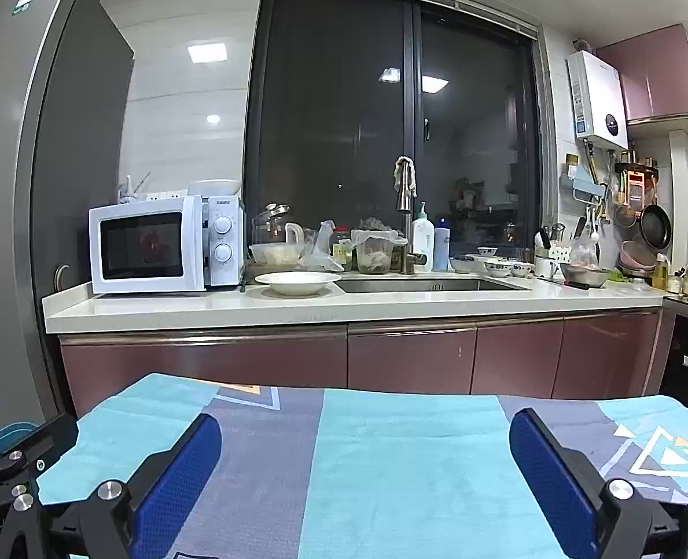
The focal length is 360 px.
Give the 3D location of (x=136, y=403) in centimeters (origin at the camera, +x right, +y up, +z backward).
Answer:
(-32.4, -18.0, -45.6)

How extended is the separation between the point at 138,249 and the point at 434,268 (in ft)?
3.481

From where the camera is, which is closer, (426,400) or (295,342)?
(426,400)

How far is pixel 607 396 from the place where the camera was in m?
1.085

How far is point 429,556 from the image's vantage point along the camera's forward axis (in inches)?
8.39

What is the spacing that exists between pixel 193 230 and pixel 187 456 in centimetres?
83.5

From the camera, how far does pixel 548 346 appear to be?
37.06 inches

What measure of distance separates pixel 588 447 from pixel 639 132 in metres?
2.135

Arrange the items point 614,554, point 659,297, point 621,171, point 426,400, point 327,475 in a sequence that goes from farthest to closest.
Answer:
1. point 621,171
2. point 659,297
3. point 426,400
4. point 327,475
5. point 614,554

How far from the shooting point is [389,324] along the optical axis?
0.817 metres

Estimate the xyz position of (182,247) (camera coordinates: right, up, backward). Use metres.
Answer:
(-0.407, 0.087, -0.831)

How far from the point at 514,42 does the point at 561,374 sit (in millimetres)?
1823

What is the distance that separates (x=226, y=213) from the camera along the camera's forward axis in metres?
0.909

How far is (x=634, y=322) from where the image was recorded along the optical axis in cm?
107.1

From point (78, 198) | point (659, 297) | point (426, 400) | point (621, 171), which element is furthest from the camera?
point (621, 171)

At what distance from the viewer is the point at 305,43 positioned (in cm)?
132.8

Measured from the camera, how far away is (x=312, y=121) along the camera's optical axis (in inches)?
54.78

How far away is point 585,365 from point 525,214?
0.971 metres

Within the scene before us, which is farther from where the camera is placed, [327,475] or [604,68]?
[604,68]

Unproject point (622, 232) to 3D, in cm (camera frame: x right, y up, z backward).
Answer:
(166.2, 33.8, -164.9)

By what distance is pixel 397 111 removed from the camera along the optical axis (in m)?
1.458

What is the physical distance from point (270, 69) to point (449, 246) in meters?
1.093

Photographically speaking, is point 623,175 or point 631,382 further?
point 623,175
